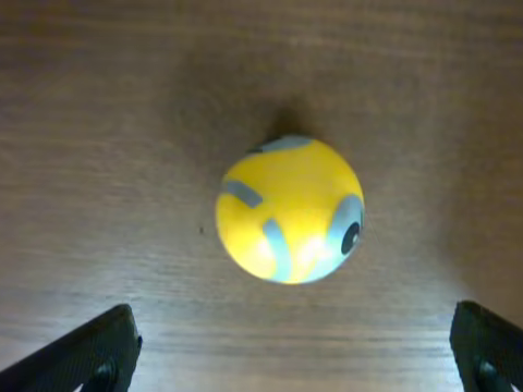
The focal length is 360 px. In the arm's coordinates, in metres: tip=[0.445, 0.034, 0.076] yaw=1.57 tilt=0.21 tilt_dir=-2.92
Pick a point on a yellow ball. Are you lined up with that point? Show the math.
Yellow ball: at (291, 207)
Where the gripper would land: (300, 272)
Error right in the picture ≈ -0.004 m
Error up in the picture ≈ 0.023 m
Picture right, in the arm's axes = (cos(yaw), sin(yaw)) = (cos(1.57), sin(1.57)) = (0.001, 1.000)
Picture up, in the arm's axes = (-sin(yaw), cos(yaw)) = (-1.000, 0.001)
Move = error right × picture right + error up × picture up = -0.004 × (0.001, 1.000) + 0.023 × (-1.000, 0.001) = (-0.023, -0.004) m
Goal = tip + move = (0.445, 0.034) + (-0.023, -0.004) = (0.422, 0.030) m
Distance to move = √((-0.023)² + (-0.004)²) = 0.023 m
Lined up (within 0.02 m)? 0.023 ≥ 0.02, so no
